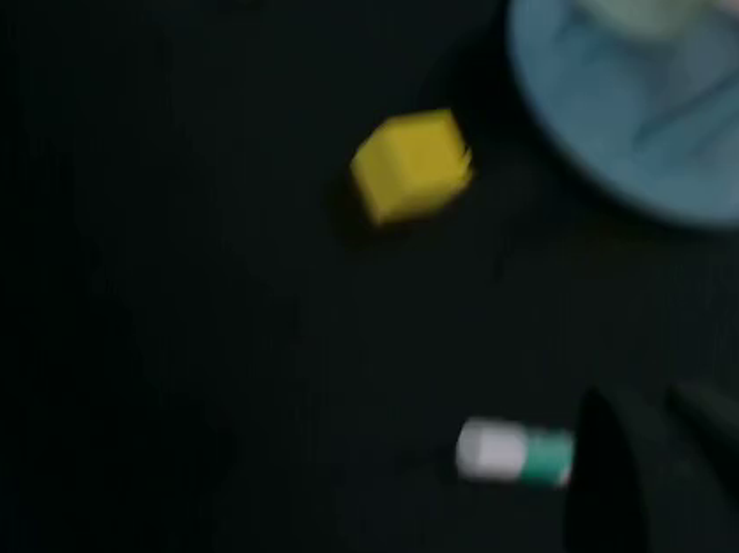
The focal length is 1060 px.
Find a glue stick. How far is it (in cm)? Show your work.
Pixel: (515, 451)
Edges: (511, 483), (517, 423)
Apparent span = √((517 - 511)² + (483 - 423)²) = 60 px
True span ≈ 2.6 cm
Depth = focal length × true span / apparent span = 1060 × 2.6 / 60 = 45.9 cm
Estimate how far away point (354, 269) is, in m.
0.479
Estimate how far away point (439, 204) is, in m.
0.506
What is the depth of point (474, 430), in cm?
46.4
